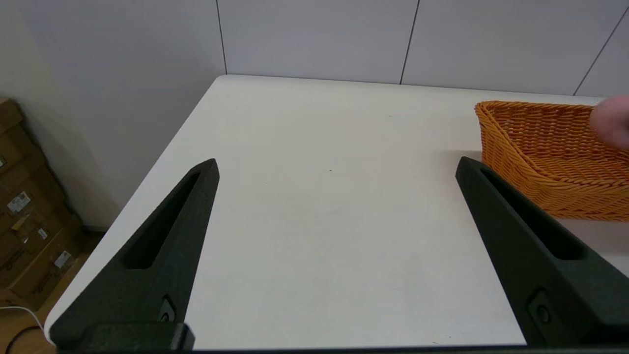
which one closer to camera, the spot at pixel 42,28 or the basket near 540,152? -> The basket near 540,152.
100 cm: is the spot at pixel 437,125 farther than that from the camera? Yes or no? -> no
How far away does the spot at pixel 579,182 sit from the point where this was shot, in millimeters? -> Its depth is about 315 mm.
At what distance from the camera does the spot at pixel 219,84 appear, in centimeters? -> I'd say 62.5 cm.
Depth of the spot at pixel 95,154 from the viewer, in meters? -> The spot at pixel 95,154 sits about 0.837 m away.
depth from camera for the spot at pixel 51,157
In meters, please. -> It's about 0.857 m away.
